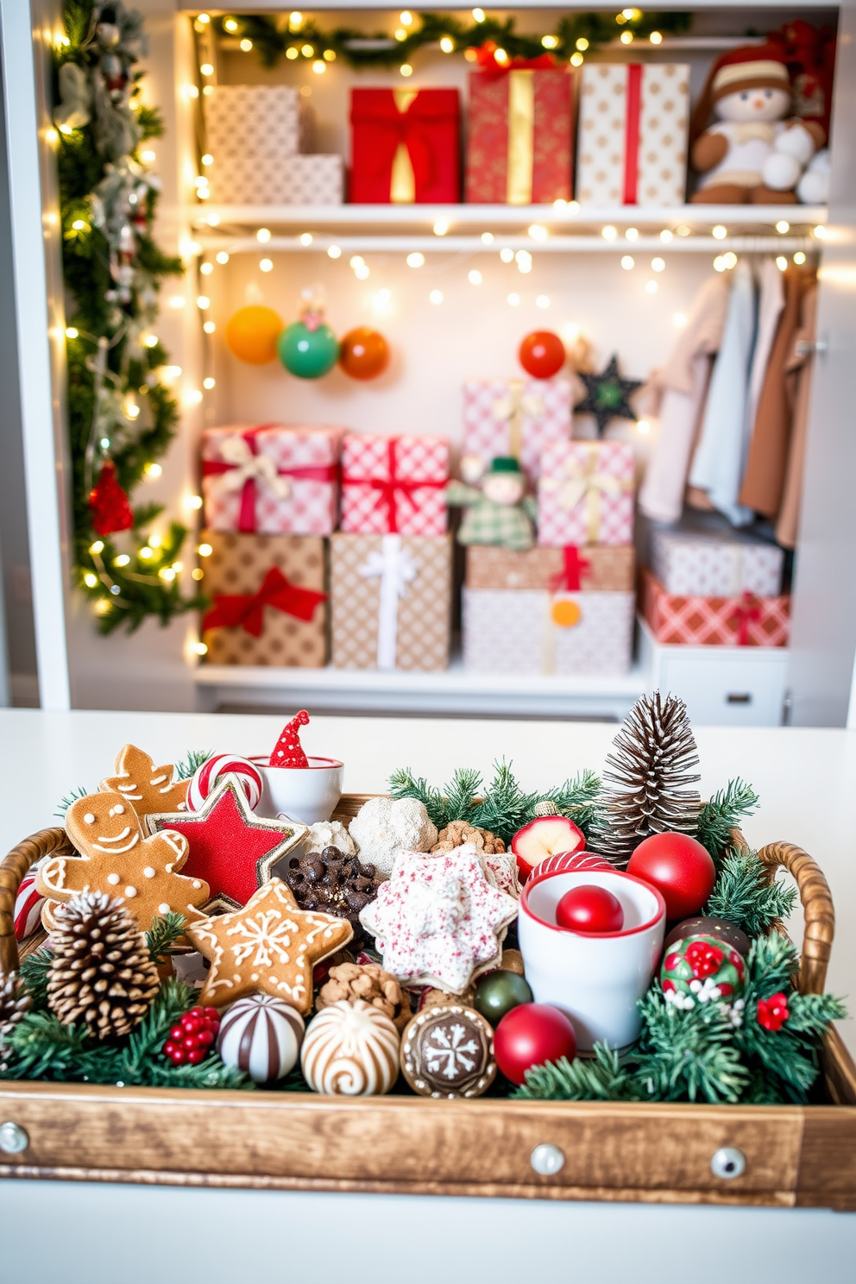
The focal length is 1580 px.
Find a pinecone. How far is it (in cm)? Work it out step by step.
Position in the image: (648, 778)
Edges: (626, 860), (671, 696)
Apparent span = sqrt((671 - 626)^2 + (860 - 696)^2) = 170 px
Physical span ≈ 10.5 cm
Distance = focal length * physical span / apparent span = 1580 * 10.5 / 170 = 97.6 cm
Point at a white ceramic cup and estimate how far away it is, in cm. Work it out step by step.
Position in the image: (592, 955)
Edges: (573, 873), (613, 1047)
Apparent span = sqrt((613 - 573)^2 + (1047 - 873)^2) = 179 px
Physical span ≈ 9.7 cm
Distance = focal length * physical span / apparent span = 1580 * 9.7 / 179 = 85.6 cm
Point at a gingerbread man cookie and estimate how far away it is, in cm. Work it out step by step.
Position in the image: (121, 863)
Edges: (53, 857), (208, 891)
Apparent span = sqrt((208 - 53)^2 + (891 - 857)^2) = 159 px
Physical span ≈ 9.2 cm
Distance = focal length * physical span / apparent span = 1580 * 9.2 / 159 = 91.4 cm
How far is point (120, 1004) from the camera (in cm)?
85.2
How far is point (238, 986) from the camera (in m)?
0.88
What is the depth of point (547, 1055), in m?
0.84
